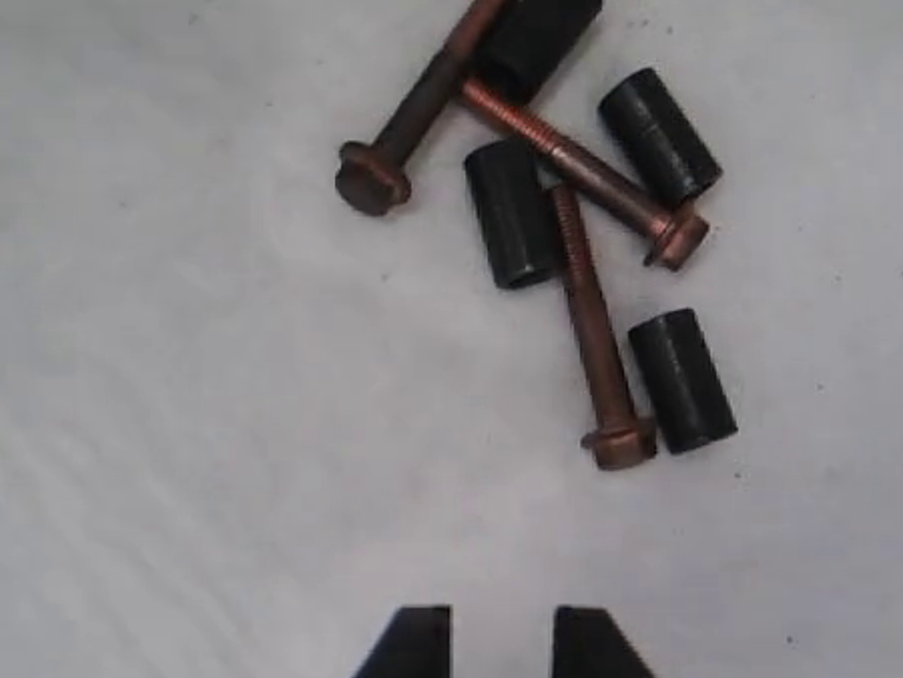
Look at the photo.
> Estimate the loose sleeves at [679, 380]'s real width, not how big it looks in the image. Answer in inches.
0.7 inches
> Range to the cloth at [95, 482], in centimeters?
23.8 centimeters
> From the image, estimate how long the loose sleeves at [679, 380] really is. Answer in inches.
1.4 inches
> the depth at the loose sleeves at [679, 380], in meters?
0.246 meters
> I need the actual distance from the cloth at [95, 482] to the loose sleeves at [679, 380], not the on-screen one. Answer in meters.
0.144 meters
